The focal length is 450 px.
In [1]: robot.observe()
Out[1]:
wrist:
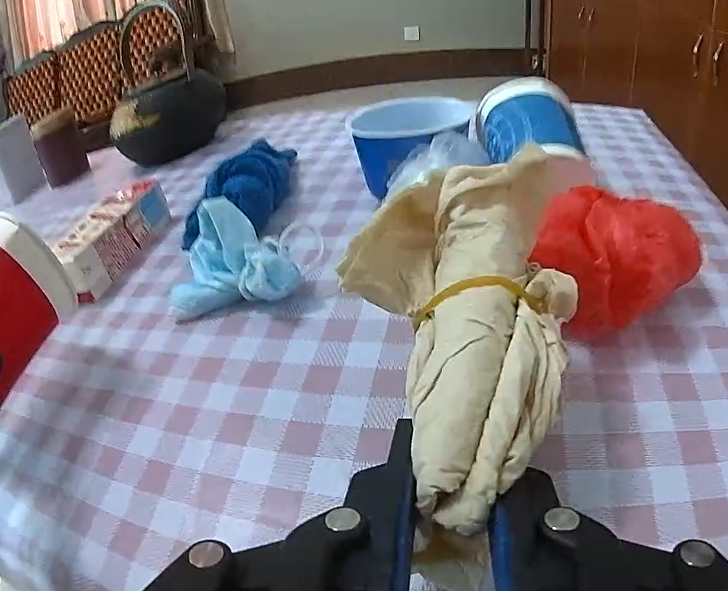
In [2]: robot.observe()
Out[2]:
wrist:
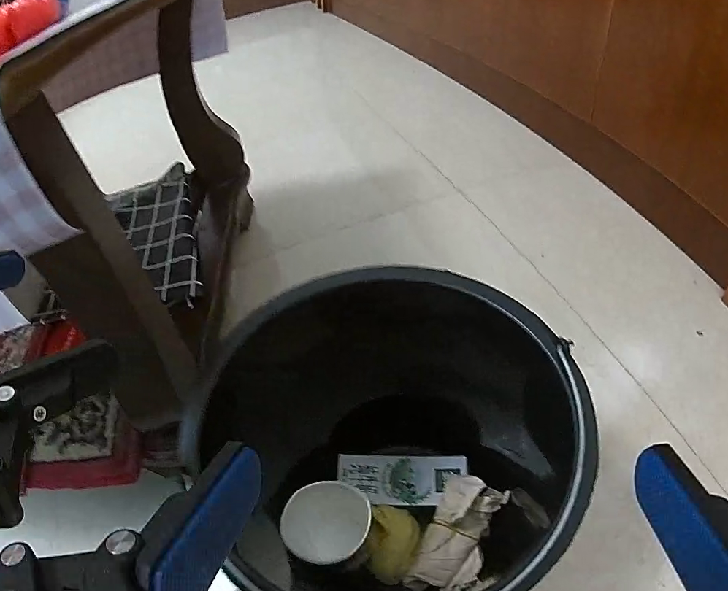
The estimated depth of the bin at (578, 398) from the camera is 23 centimeters.
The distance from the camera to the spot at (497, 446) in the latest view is 37 centimeters.
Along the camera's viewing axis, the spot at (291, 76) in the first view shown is 241 centimeters out.
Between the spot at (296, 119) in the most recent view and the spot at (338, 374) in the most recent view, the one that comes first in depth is the spot at (338, 374) in the most recent view.
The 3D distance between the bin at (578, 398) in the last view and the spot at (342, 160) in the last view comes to 77 centimeters.
